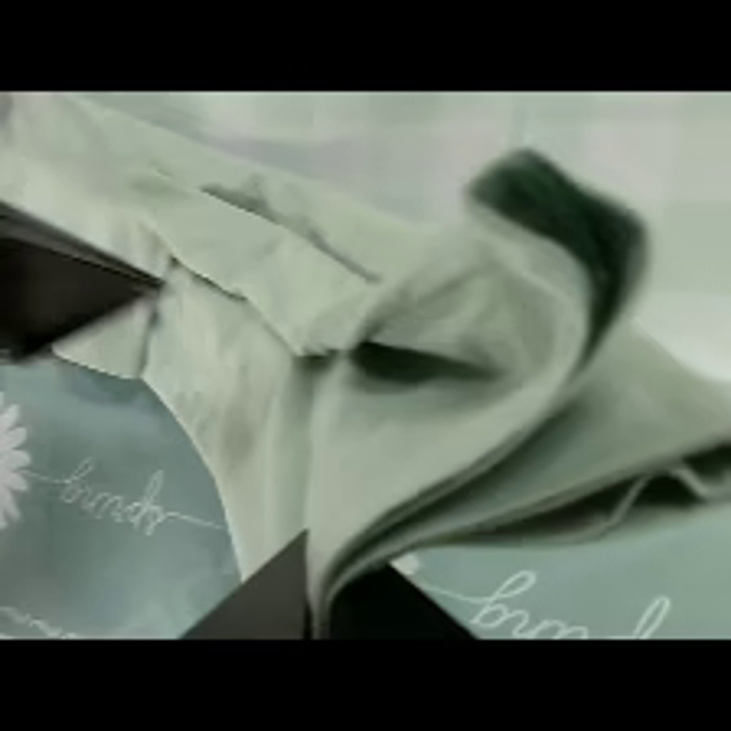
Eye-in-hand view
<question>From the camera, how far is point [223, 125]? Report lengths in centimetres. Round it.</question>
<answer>50</answer>
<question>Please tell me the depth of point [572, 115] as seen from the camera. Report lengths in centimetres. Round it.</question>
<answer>39</answer>
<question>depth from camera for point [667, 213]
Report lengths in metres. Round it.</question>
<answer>0.37</answer>
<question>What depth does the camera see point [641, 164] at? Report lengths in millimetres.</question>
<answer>377</answer>
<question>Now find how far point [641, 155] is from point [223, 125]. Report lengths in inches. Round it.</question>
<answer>10</answer>
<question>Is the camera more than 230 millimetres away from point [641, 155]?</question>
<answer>yep</answer>
